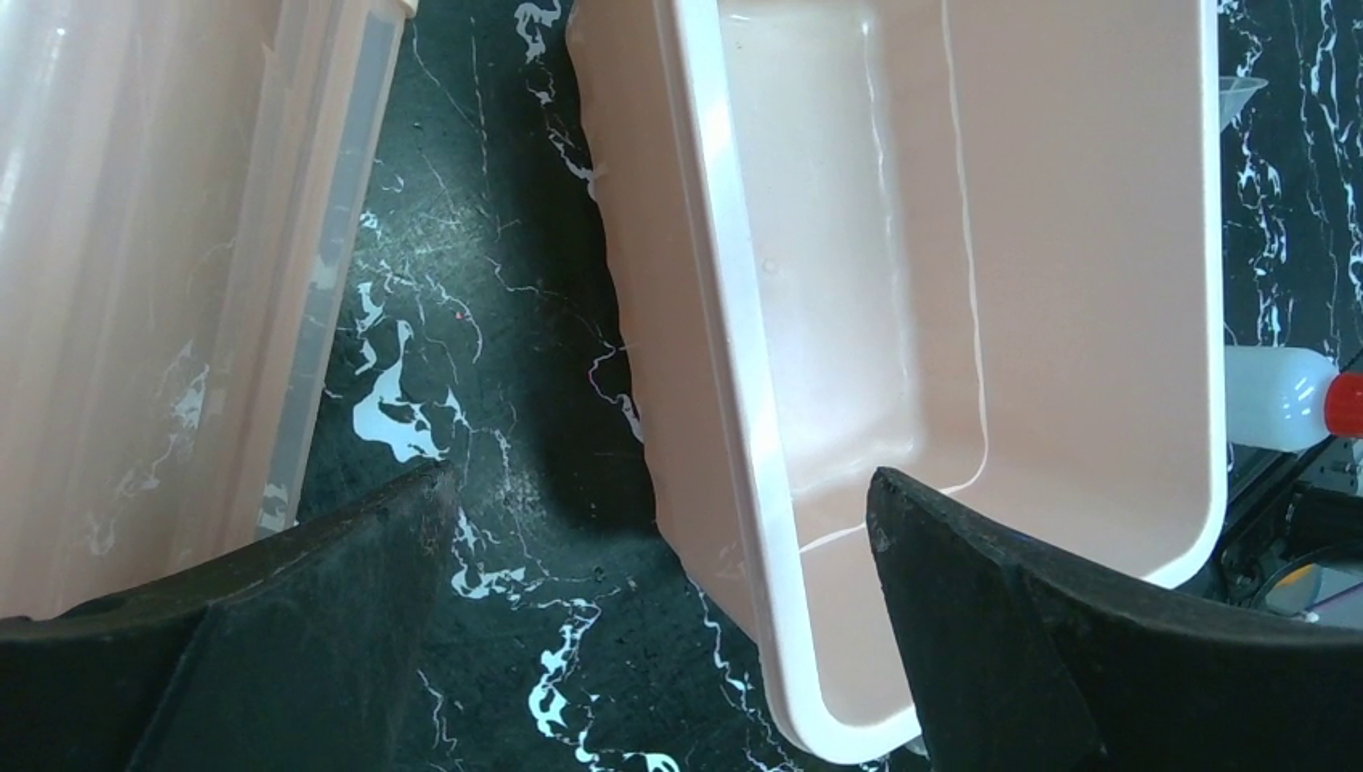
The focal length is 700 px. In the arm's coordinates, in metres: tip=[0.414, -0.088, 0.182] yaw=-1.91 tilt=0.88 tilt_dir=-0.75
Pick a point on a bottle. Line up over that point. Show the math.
Bottle: at (1294, 402)
Spot straight below the gripper: (496, 402)
Offset right in the picture: about 0.409 m
Offset up in the picture: about -0.007 m
Picture right, in the arm's axes = (cos(yaw), sin(yaw)) = (cos(-1.91), sin(-1.91)) = (-0.333, -0.943)
Picture up, in the arm's axes = (-sin(yaw), cos(yaw)) = (0.943, -0.333)
Move = offset right * picture right + offset up * picture up = 0.409 * (-0.333, -0.943) + (-0.007) * (0.943, -0.333) = (-0.143, -0.383) m
Goal = tip + move = (0.414, -0.088) + (-0.143, -0.383) = (0.271, -0.471) m
Distance to move = sqrt((-0.143)^2 + (-0.383)^2) = 0.409 m
Lined up to begin with (within 0.02 m)? 0.409 >= 0.02, so no
